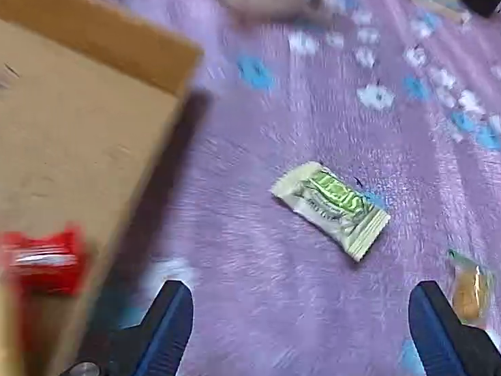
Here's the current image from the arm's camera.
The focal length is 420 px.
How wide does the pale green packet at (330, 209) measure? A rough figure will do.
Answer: 1 inch.
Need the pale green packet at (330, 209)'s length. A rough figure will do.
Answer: 2 inches.
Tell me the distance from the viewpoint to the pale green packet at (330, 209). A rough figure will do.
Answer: 8 inches.
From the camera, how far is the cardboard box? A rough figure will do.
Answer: 7 inches.
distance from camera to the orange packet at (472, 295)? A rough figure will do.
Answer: 8 inches.
